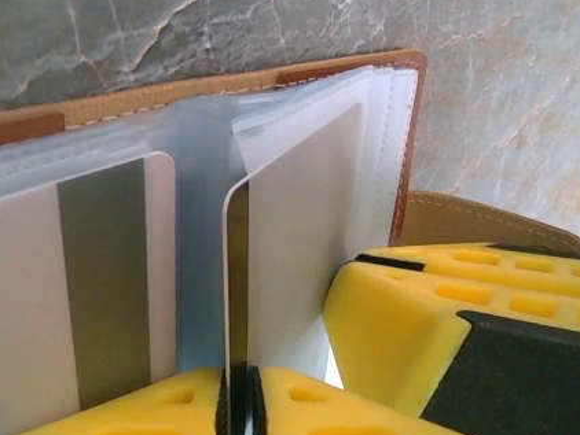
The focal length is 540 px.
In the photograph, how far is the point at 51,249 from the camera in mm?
59

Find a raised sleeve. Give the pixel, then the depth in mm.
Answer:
[303, 220], 102 mm

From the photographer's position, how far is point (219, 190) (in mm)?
77

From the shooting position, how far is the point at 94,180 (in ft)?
0.199

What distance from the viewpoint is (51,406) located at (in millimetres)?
67

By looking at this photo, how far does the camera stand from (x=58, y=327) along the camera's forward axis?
63mm

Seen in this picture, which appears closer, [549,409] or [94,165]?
[94,165]

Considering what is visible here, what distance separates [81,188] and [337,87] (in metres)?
0.063

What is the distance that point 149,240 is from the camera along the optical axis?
0.071 meters

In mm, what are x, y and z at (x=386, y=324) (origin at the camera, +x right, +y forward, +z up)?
(18, 107, -20)

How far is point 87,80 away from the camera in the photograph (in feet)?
0.225

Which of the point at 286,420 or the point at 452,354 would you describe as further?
the point at 452,354

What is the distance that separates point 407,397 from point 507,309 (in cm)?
2.4

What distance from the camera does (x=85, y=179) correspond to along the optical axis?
0.195 ft

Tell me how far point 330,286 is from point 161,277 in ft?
0.193

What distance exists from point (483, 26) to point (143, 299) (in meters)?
0.144

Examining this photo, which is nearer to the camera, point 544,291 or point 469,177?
point 544,291

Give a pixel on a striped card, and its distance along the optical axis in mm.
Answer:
(105, 273), 66 mm

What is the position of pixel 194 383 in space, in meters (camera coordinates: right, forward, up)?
(-0.015, 0.082, -0.025)
